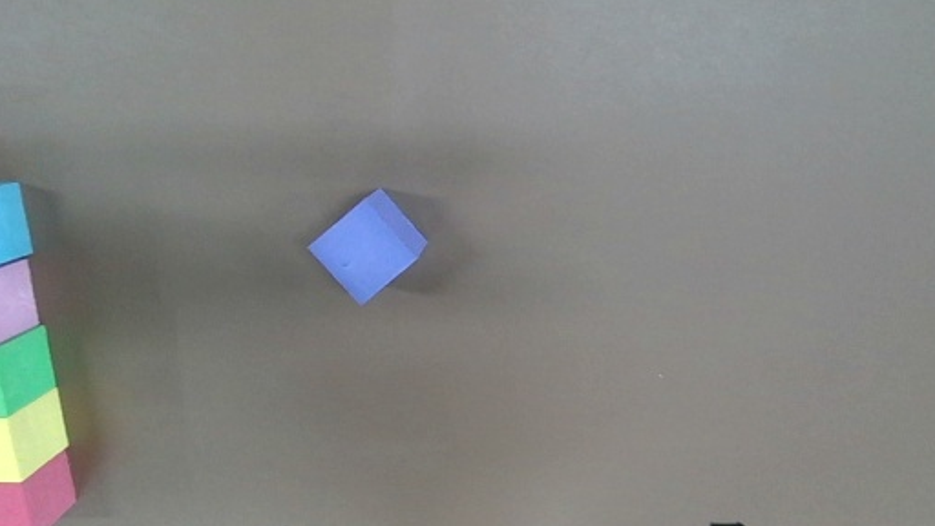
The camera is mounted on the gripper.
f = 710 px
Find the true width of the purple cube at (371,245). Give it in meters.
0.074m
